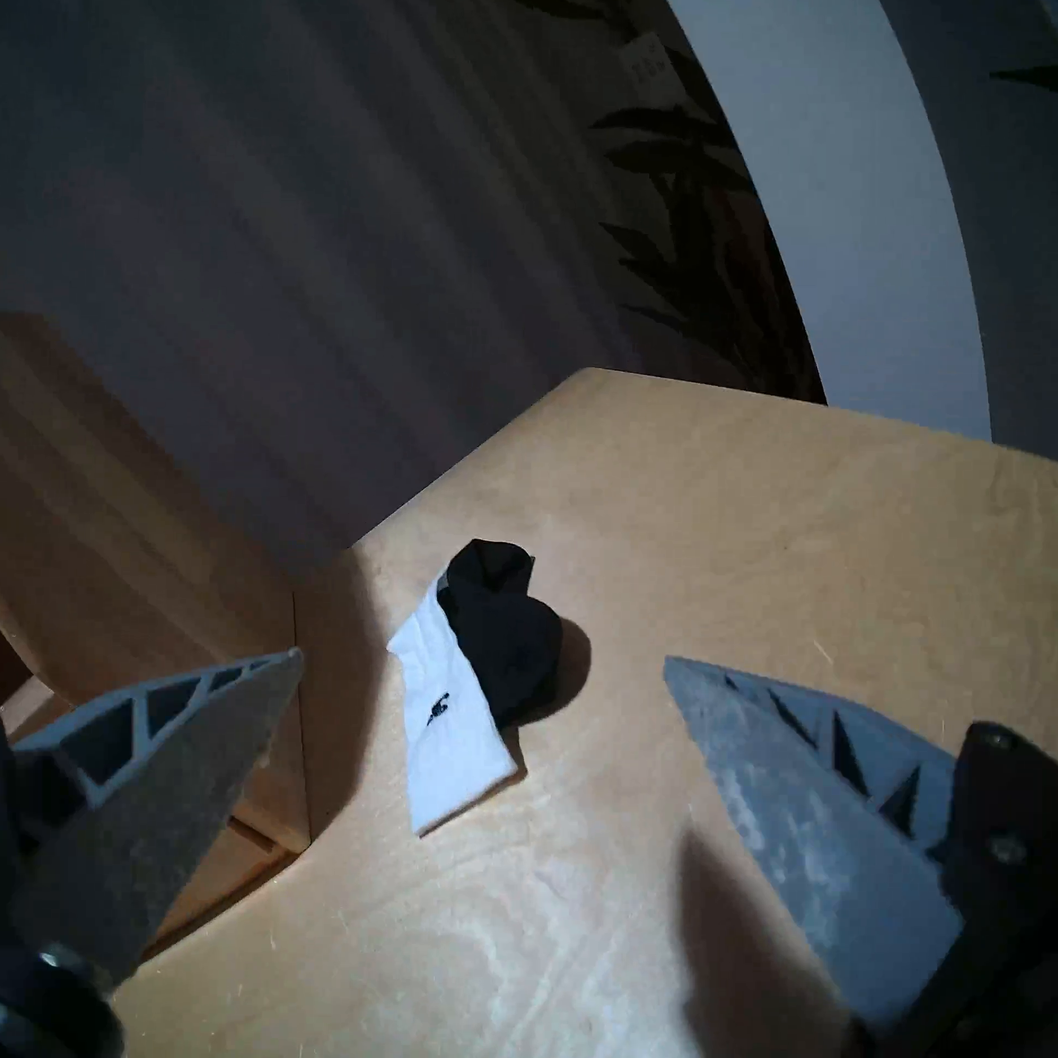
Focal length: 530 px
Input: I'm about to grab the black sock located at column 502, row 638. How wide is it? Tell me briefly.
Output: Around 0.060m across.
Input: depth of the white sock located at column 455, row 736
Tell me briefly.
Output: Looks like 0.287m.
